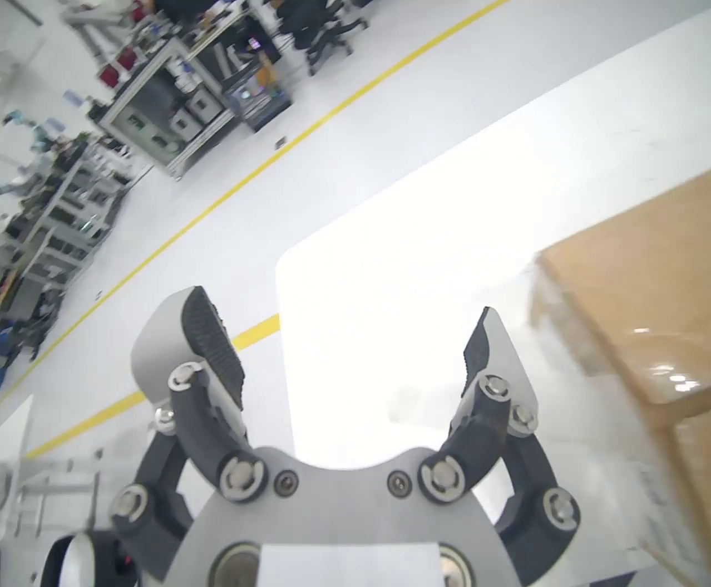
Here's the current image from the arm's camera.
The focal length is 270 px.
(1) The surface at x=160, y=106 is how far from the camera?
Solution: 2.67 m
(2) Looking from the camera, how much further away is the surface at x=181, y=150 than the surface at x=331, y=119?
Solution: 0.90 m
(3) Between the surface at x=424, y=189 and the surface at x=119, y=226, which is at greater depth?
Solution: the surface at x=119, y=226
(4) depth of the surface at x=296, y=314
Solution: 0.50 m
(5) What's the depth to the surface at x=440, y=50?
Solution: 1.71 m
